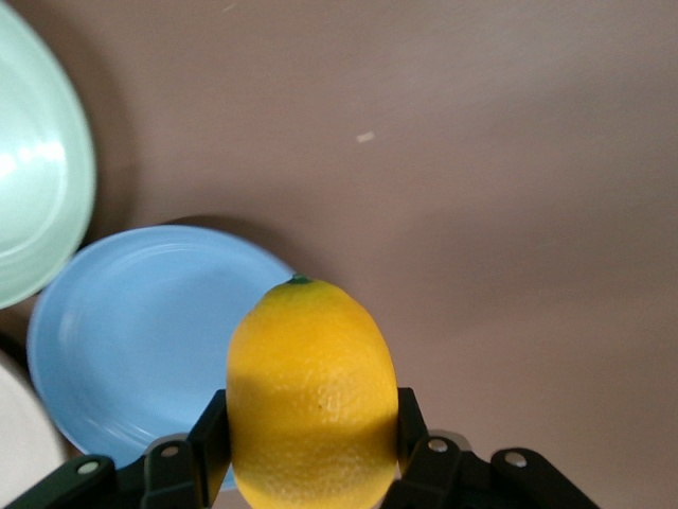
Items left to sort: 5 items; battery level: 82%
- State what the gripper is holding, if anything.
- A yellow lemon
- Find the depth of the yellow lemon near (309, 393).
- 0.126 m
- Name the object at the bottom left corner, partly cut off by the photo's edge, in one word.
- Plate
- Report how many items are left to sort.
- 5 items
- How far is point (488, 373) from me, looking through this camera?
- 0.304 m
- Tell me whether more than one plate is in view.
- Yes, more than one
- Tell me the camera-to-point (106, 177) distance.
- 0.257 m
